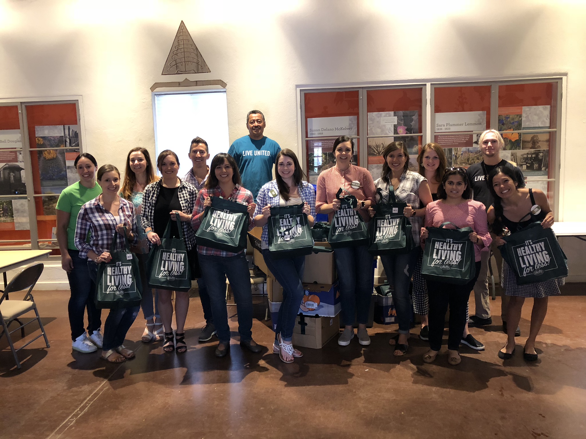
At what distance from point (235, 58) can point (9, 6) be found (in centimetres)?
318

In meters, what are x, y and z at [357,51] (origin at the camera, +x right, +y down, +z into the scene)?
(0.85, -2.21, 5.46)

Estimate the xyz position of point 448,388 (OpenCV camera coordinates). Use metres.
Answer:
(1.08, 1.17, 2.88)

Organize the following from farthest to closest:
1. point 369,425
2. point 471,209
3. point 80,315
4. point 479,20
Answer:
point 479,20, point 80,315, point 471,209, point 369,425

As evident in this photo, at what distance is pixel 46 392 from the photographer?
3018 mm

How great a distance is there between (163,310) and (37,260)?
2.71m

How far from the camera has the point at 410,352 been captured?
3.47 metres

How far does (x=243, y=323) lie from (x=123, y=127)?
3.64 meters

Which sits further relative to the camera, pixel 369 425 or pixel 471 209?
pixel 471 209

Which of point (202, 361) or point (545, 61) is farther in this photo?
point (545, 61)

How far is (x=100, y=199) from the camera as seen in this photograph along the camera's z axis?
3.30 m

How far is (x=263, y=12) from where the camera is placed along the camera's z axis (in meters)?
5.47

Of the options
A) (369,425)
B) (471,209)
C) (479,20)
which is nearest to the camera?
(369,425)

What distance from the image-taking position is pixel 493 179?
3141mm

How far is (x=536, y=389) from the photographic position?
2.84m

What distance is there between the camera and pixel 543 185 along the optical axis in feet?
18.3

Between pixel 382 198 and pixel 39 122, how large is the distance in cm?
518

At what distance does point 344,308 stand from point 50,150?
16.1 ft

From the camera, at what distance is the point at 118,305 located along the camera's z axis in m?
3.15

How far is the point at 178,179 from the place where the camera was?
3.49m

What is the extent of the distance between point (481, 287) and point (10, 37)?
674cm

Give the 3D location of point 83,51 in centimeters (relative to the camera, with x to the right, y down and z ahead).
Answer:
(-286, -230, 566)

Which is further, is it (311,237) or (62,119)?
(62,119)
